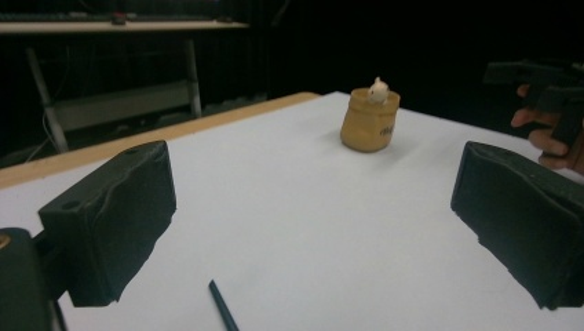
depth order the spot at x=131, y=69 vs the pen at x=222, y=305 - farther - the spot at x=131, y=69
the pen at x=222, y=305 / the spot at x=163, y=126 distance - 2.12 metres
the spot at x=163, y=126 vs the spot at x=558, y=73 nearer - the spot at x=558, y=73
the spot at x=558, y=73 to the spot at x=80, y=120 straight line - 1.83 metres
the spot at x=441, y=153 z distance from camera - 0.48 metres
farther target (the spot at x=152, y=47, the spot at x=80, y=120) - the spot at x=152, y=47
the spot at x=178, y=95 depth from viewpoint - 1.85 metres
